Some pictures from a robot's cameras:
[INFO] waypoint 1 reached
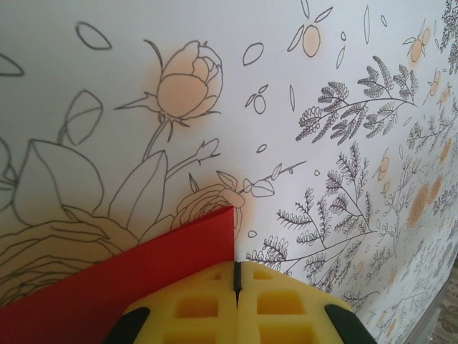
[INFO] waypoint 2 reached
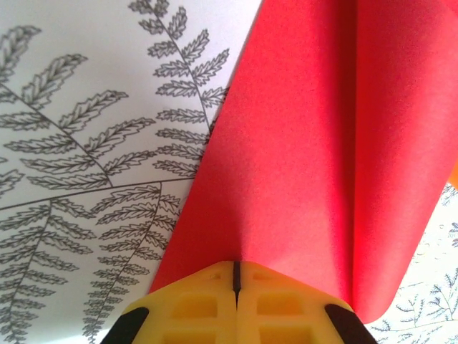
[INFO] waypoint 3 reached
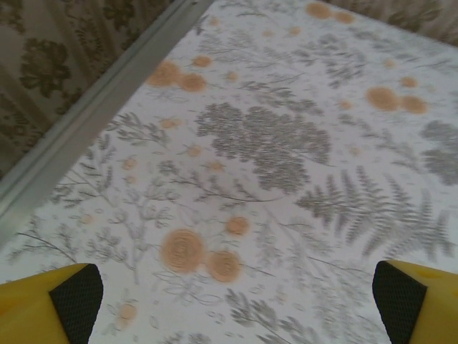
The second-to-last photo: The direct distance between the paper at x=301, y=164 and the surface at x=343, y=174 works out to 0.7 inches.
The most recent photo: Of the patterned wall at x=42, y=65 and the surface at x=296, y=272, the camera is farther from the patterned wall at x=42, y=65.
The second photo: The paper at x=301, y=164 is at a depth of 3.3 inches.
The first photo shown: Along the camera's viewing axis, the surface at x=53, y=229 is 2.1 inches out.
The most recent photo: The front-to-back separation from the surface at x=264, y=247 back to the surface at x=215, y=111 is 2.7 inches.
